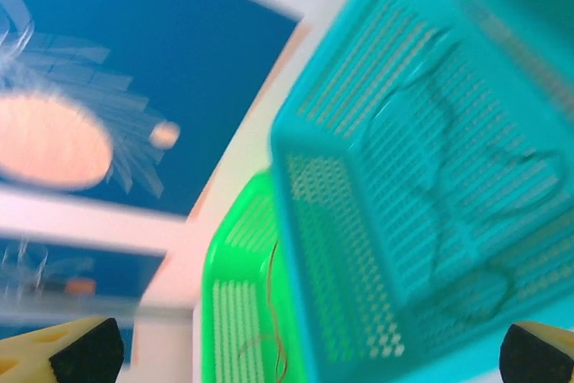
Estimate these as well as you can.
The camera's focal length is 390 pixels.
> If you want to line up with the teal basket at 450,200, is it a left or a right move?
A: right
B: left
A
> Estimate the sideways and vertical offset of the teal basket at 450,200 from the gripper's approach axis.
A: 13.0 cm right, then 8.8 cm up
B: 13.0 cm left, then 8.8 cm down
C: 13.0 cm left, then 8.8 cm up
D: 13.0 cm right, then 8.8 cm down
D
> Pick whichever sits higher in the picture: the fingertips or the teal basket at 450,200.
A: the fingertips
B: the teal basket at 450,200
B
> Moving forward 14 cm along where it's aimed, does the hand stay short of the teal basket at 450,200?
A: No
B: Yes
B
